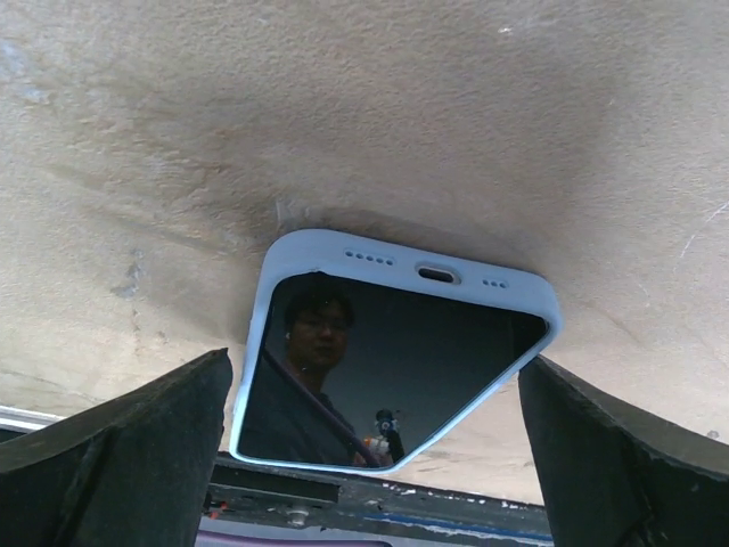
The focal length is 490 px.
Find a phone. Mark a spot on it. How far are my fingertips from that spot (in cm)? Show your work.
Where the fingertips would meet: at (374, 358), depth ≈ 14.8 cm
Phone: at (394, 327), depth ≈ 12.2 cm
Ahead = object depth − fingertip depth = 12.2 − 14.8 = -2.6 cm
Right of the fingertips ≈ 0.6 cm
Down from the fingertips ≈ -1.2 cm
Total distance = √(ahead² + right² + down²) = √((-2.6)² + 0.6² + (-1.2)²) = 2.9 cm
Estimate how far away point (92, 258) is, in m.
0.122
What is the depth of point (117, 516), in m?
0.087
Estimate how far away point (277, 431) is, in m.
0.172
